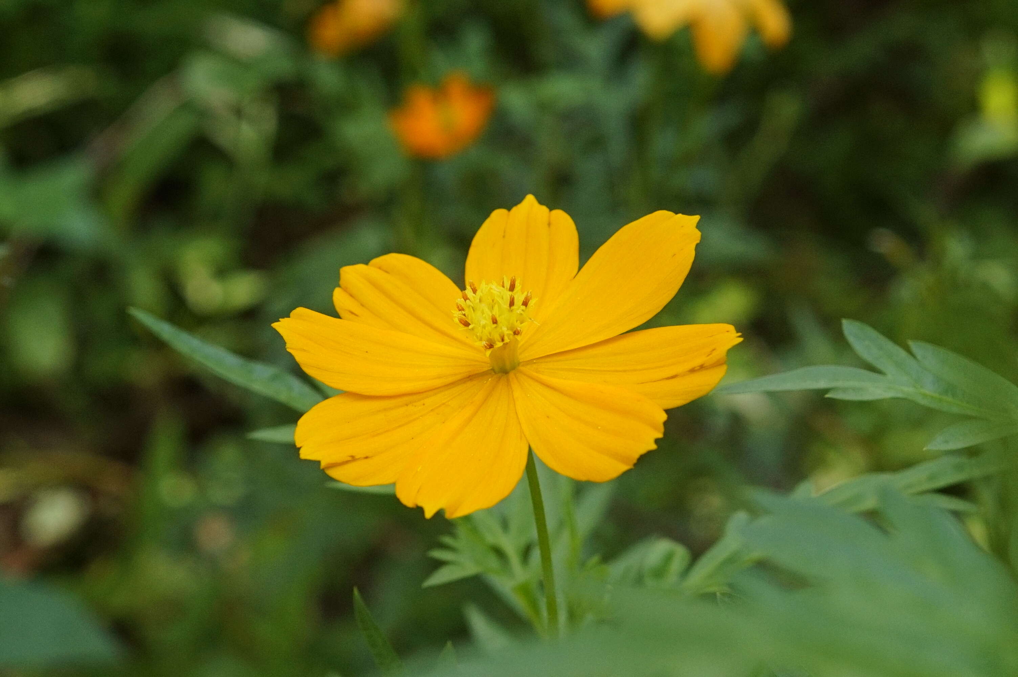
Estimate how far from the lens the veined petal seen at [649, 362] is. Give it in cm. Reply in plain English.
The camera is separated from the veined petal seen at [649, 362] by 16.1 cm.

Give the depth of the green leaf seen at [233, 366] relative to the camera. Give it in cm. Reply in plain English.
The distance from the camera to the green leaf seen at [233, 366] comes out to 16.6 cm.

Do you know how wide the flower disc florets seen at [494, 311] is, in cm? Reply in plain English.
The breadth of the flower disc florets seen at [494, 311] is about 0.9 cm.

